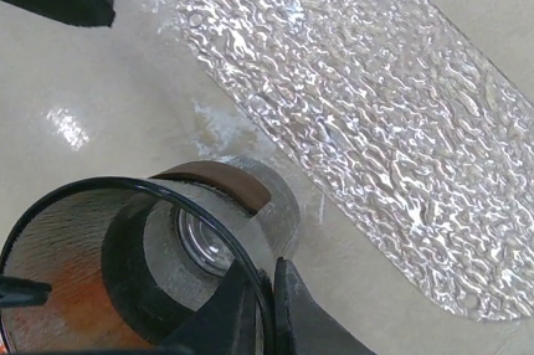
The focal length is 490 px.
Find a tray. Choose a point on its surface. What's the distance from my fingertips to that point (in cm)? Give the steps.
Where the fingertips would meet: pixel (266, 267), depth ≈ 14.9 cm
Tray: pixel (385, 102), depth ≈ 27.9 cm
Forward = object depth - fingertip depth = 27.9 - 14.9 = 13.0 cm
Right of the fingertips ≈ 6.7 cm
Down from the fingertips ≈ -7.9 cm
Total distance = √(forward² + right² + down²) = √(13.0² + 6.7² + (-7.9)²) = 16.6 cm
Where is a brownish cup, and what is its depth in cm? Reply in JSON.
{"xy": [131, 276], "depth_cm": 19.0}
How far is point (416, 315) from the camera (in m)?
0.284
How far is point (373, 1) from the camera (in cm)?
27.7
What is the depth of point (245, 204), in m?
0.164
